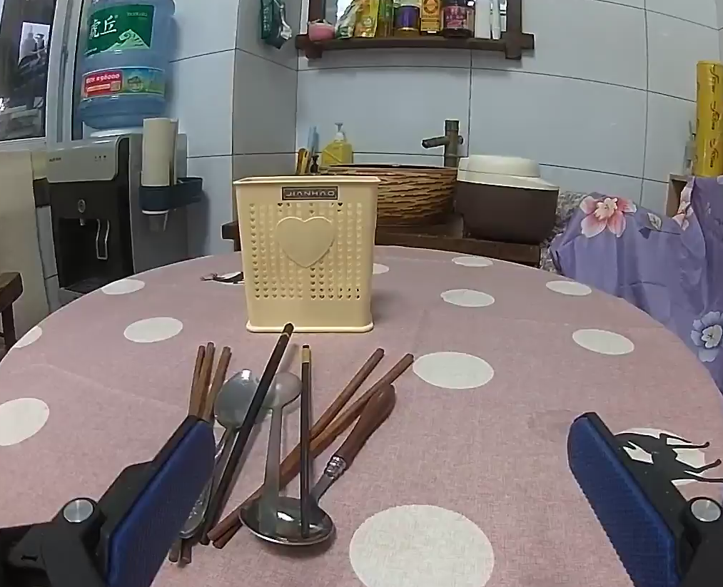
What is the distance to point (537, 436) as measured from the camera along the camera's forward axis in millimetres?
276

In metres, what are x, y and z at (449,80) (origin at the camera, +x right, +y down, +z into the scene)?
(0.271, -0.680, 1.260)

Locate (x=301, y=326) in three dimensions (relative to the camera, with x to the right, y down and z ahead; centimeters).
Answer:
(-6.2, 3.4, 45.0)

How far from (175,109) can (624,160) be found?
1.385 meters

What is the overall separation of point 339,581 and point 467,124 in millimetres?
1345

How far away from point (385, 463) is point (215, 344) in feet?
0.764

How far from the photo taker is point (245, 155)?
3.835 feet

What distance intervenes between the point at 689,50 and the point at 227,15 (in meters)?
1.449

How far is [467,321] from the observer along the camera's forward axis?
48.1 centimetres

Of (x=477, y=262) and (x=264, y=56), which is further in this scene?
(x=264, y=56)

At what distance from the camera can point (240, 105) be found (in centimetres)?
110.0

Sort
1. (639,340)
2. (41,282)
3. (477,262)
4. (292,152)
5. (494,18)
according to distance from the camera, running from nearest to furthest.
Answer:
(639,340), (477,262), (41,282), (494,18), (292,152)

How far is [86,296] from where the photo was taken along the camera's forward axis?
21.39 inches

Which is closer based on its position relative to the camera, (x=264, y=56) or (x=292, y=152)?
(x=264, y=56)

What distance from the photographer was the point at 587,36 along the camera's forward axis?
108.2 cm

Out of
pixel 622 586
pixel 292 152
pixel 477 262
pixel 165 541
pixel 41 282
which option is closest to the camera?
pixel 165 541

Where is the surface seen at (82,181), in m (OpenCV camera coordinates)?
(-0.712, -0.280, 0.925)

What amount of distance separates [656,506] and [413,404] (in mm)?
265

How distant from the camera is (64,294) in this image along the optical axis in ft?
3.476

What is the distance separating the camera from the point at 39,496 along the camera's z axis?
19.4 cm

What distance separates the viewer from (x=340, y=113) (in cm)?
138.5

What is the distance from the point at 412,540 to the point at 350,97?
1.402 m

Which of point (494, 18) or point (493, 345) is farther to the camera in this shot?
point (494, 18)
